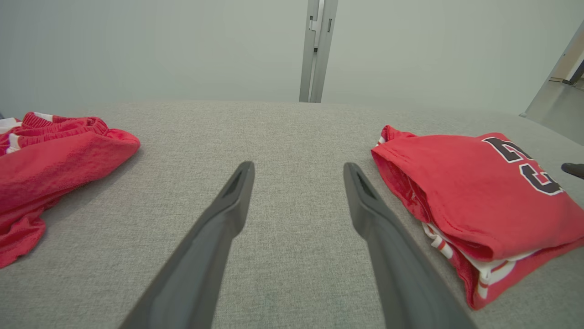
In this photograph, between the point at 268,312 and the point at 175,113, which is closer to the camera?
the point at 268,312

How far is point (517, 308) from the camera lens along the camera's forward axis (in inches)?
6.62

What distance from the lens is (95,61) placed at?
631mm

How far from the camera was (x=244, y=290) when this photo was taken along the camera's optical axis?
0.534 ft

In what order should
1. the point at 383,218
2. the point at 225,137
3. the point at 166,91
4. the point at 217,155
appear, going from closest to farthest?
the point at 383,218
the point at 217,155
the point at 225,137
the point at 166,91

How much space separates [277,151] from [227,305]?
0.593ft

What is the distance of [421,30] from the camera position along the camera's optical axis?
682 mm

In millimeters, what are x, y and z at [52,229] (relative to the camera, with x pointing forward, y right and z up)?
(183, -210, -65)

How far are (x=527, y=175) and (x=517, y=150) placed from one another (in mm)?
44

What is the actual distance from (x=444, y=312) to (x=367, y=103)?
830 millimetres

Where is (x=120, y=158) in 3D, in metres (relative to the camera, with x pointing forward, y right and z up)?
(0.233, -0.184, -0.003)

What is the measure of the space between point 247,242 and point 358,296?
0.097m

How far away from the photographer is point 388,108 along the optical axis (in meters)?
0.476

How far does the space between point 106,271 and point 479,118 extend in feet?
2.135

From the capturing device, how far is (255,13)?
2.021 feet

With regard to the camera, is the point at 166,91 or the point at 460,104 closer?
the point at 166,91

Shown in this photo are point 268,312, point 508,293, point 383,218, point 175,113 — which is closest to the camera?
point 383,218

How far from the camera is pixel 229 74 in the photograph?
702mm

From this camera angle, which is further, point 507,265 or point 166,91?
point 166,91

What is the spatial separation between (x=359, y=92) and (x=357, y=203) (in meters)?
0.768

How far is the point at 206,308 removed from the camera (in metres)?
0.061

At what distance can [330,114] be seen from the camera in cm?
41.1

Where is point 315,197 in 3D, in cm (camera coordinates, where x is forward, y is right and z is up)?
(23.4, 2.5, -4.4)
